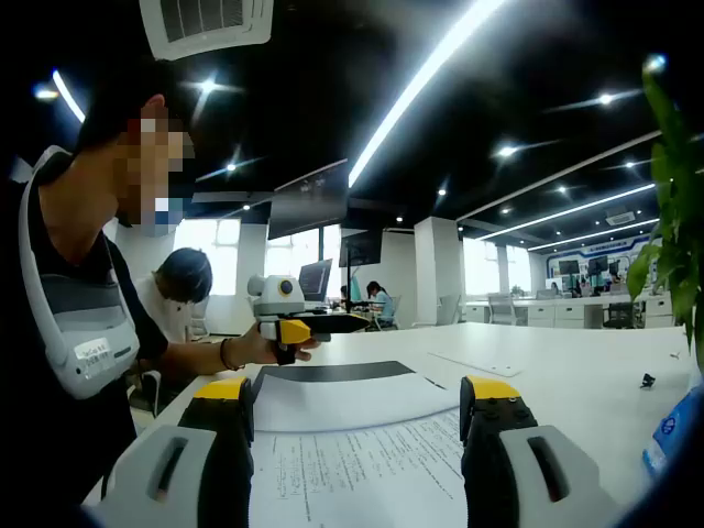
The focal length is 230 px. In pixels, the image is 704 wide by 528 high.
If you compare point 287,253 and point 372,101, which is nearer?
point 372,101

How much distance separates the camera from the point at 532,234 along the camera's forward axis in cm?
510.5

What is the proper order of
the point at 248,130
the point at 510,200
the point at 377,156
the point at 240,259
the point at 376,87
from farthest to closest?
the point at 240,259, the point at 510,200, the point at 377,156, the point at 248,130, the point at 376,87

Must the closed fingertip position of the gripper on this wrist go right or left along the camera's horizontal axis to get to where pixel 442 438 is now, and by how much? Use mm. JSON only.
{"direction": "right", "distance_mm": 82}

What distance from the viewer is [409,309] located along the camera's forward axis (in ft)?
17.189

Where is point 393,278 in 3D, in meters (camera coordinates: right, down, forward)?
(0.840, 0.150, 5.317)

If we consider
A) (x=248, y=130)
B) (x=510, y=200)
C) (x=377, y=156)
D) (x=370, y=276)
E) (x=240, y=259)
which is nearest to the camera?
(x=248, y=130)

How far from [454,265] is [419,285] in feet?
2.869

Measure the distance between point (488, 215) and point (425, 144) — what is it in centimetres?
281.6

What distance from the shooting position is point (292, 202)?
1300 millimetres

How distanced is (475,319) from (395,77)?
10.602 ft

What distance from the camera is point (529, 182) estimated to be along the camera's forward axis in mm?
3045

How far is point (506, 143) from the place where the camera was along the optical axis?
92.46 inches

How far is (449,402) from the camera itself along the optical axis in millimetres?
282

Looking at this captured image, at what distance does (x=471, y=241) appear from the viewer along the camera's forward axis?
212.04 inches

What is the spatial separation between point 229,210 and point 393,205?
3446 millimetres

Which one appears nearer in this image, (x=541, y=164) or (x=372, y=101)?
(x=372, y=101)

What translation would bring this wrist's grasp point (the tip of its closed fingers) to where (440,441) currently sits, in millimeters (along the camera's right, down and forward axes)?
(77, 123, 58)

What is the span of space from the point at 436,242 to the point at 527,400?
461.9 cm

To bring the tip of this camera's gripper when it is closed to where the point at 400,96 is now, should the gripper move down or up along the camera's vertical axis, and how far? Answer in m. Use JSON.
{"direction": "up", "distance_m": 1.567}

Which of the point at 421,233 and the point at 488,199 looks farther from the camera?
the point at 421,233

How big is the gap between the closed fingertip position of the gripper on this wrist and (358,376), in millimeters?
343

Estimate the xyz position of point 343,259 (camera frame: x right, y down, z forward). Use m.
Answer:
(-0.137, -0.141, 2.472)

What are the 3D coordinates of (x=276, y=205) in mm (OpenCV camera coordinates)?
(-511, -430, 1386)

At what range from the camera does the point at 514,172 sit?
2.928 metres

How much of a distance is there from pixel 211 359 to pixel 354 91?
8.408ft

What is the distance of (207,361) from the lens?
0.357m
